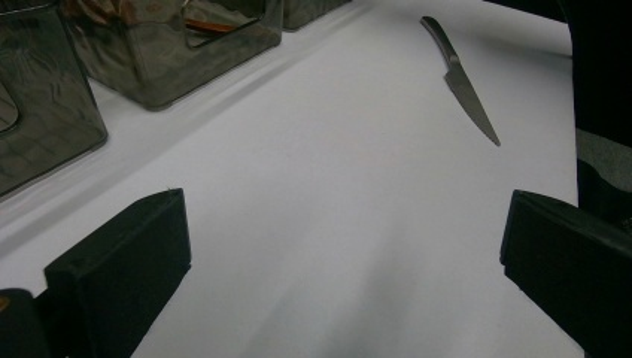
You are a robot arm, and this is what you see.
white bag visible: no
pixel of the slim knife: <458, 75>
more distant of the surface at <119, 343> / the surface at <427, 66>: the surface at <427, 66>
